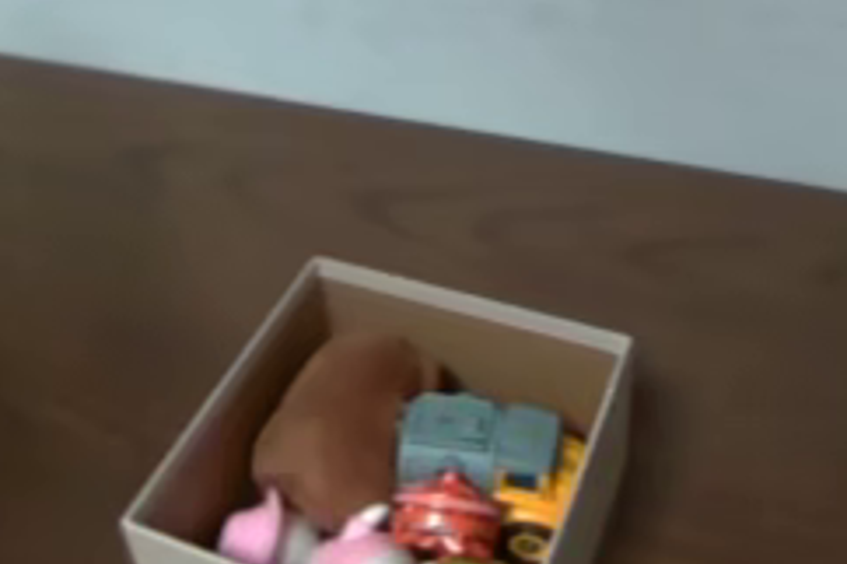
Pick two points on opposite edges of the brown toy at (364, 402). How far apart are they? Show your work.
True size ≈ 10.0 cm
Edge pixels: (297, 509), (404, 341)
Apparent size = √((404 - 297)² + (509 - 341)²) = 199 px
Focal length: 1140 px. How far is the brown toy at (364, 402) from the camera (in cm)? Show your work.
Depth = focal length · true size / apparent size = 1140 · 10.0 / 199 = 57.3 cm
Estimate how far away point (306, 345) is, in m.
0.63
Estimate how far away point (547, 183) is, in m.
0.85
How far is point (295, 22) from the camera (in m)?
0.89
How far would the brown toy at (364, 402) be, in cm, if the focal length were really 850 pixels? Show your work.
Depth = focal length · true size / apparent size = 850 · 10.0 / 199 = 42.7 cm
